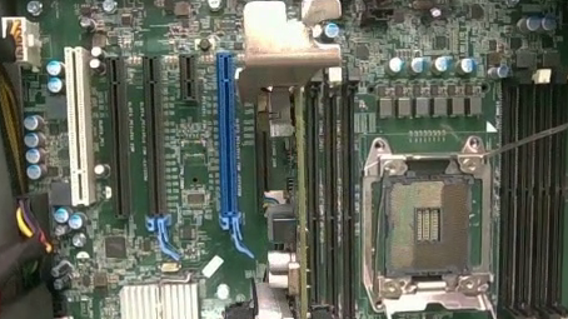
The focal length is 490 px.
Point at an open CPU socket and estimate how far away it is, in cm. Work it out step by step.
Pixel: (427, 223)
Edges: (426, 154), (426, 295)
Apparent size = 295 - 154 = 141 px
Real size ≈ 8.2 cm
Distance from the camera = focal length · real size / apparent size = 490 · 8.2 / 141 = 28.5 cm
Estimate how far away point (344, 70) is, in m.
0.273
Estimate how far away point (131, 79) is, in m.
0.277
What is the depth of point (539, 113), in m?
0.281
